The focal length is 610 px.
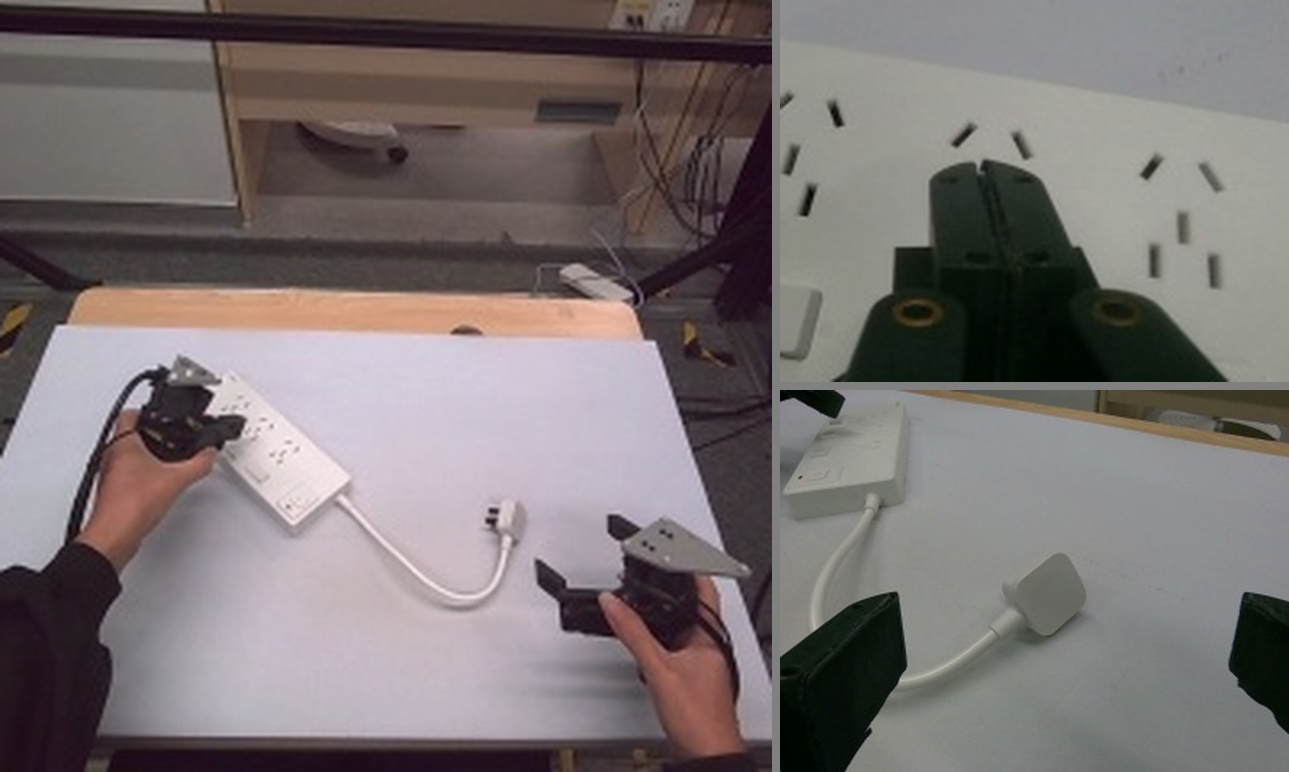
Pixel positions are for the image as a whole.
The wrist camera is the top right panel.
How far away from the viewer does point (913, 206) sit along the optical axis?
130mm

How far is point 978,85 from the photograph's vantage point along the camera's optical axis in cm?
14.9

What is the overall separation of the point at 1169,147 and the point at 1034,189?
0.06 metres

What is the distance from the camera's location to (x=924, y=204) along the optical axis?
131 millimetres

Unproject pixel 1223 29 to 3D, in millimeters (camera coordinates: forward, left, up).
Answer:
(210, -59, 52)

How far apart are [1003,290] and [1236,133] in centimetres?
9.7

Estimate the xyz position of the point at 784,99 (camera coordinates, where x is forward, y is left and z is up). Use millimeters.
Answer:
(137, 59, 22)

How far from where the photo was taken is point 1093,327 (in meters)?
0.07

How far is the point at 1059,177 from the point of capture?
14.1 cm

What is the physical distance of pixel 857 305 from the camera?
0.12 meters

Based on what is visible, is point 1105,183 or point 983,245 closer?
point 983,245

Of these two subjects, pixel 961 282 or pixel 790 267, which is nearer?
pixel 961 282

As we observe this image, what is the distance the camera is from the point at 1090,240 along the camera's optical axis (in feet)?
0.45

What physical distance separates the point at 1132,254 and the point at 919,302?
0.07m

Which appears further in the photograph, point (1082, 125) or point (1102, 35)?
point (1102, 35)

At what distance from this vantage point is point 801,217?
123 millimetres
